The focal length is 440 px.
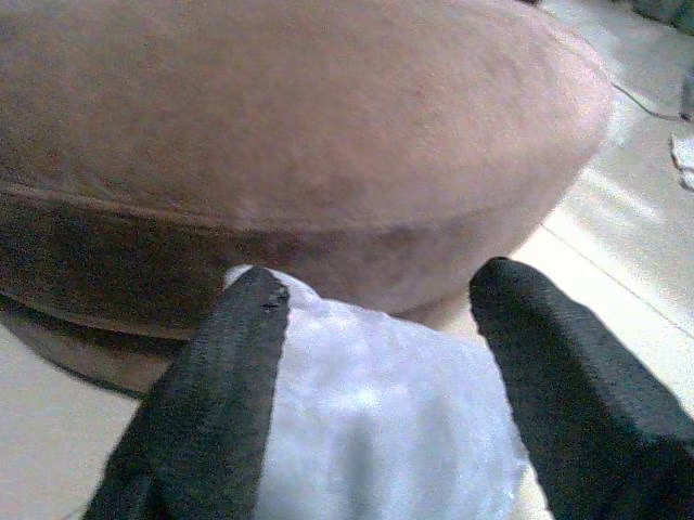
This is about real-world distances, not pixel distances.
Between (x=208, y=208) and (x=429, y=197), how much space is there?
150mm

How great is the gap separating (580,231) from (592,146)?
58.5 cm

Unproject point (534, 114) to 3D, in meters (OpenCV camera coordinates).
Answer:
(0.155, -0.129, 0.370)

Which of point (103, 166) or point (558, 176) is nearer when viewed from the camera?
point (103, 166)

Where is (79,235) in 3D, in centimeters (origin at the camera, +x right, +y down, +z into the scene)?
(-16.6, -1.8, 26.4)

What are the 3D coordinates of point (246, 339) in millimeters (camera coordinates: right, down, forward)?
(-18, 13, 74)

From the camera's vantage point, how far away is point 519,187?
364mm

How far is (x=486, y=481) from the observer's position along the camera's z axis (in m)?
0.290

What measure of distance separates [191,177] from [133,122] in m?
0.046

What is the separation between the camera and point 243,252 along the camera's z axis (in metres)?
0.284

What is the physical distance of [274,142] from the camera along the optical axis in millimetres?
265

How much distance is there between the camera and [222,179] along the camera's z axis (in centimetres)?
25.6

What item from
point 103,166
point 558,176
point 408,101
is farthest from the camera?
point 558,176

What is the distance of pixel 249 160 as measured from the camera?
260mm

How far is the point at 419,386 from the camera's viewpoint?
290mm

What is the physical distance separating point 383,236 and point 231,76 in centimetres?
14.5

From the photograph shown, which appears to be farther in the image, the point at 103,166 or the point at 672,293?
the point at 672,293

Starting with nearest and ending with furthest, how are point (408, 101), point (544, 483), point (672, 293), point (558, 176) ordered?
point (544, 483) → point (408, 101) → point (558, 176) → point (672, 293)

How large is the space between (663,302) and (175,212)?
970mm

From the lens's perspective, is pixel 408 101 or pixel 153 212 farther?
pixel 408 101

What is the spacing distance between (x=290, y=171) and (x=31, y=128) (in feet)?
0.481

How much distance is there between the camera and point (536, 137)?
364 millimetres

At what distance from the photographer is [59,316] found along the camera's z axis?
0.348 metres
